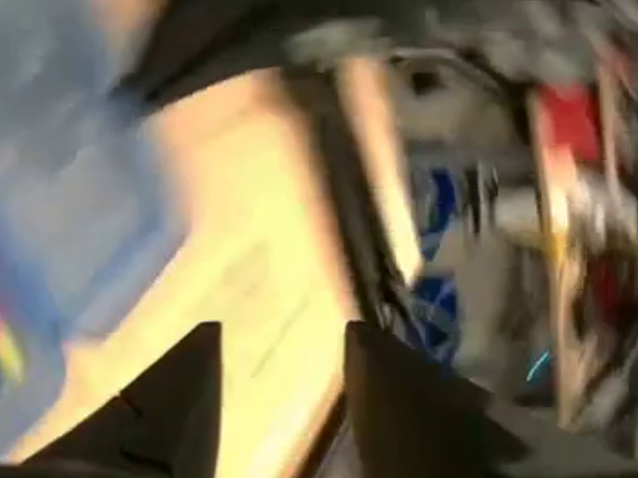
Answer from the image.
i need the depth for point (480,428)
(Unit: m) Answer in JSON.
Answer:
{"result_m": 0.067}
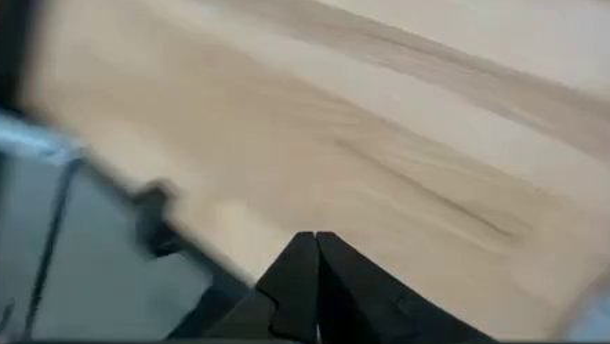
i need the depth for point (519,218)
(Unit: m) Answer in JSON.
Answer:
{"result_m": 0.221}
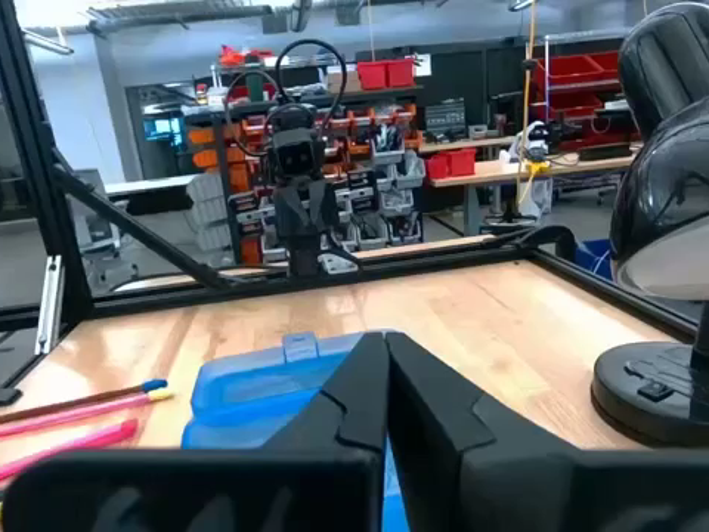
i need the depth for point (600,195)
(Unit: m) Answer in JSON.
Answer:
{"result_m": 3.991}
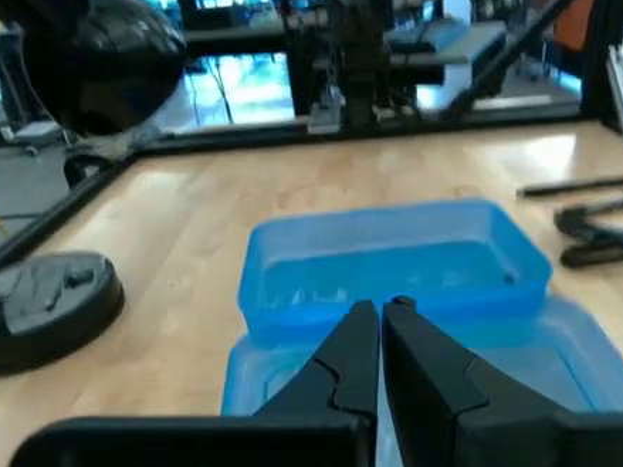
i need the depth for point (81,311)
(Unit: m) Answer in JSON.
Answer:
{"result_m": 0.367}
